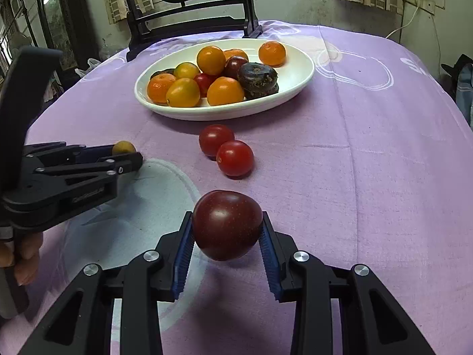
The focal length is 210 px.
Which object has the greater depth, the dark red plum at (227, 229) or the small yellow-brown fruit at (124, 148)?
small yellow-brown fruit
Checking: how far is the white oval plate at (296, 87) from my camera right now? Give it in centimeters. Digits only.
19.4
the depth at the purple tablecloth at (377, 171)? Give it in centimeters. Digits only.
15.3
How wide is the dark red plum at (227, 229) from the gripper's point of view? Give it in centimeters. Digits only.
3.5
